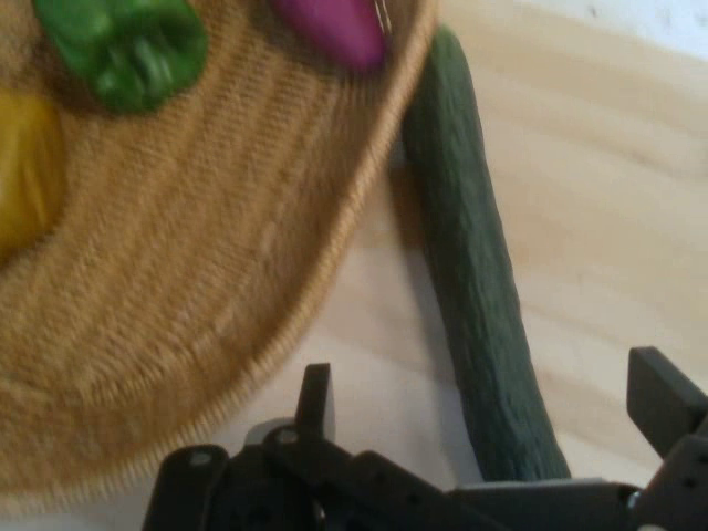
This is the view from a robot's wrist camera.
<question>Tell me the distance between the camera and the green pepper at (127, 44). Reply in plain English.</question>
<answer>The green pepper at (127, 44) appears at a camera distance of 0.310 m.</answer>
<question>How far is the yellow pepper at (21, 178) from me, looking through this camera? Reply in plain English.</question>
<answer>From the look of it, the yellow pepper at (21, 178) is 0.298 m from the camera.</answer>
<question>So how far is the basket at (221, 277) from the spot at pixel (585, 352)? Reply in plain English.</question>
<answer>Straight-line distance, the basket at (221, 277) to the spot at pixel (585, 352): 0.172 m.</answer>
<question>Depth of the spot at pixel (656, 117) from the viewer? Reply in plain English.</question>
<answer>The range from the camera to the spot at pixel (656, 117) is 0.339 m.</answer>
<question>Report the depth value at the purple eggplant at (332, 28). Reply in plain English.</question>
<answer>The distance from the camera to the purple eggplant at (332, 28) is 0.327 m.</answer>
<question>Camera distance of the cucumber at (469, 266)? Reply in plain English.</question>
<answer>The camera sees the cucumber at (469, 266) at a depth of 0.289 m.</answer>
<question>What depth does the camera see the basket at (221, 277) at? Reply in plain English.</question>
<answer>From the viewpoint of this photo, the basket at (221, 277) is 0.317 m away.</answer>
<question>From the camera's viewpoint, is the spot at pixel (43, 430) closer in than the spot at pixel (627, 30)? True or false?</question>
<answer>true</answer>
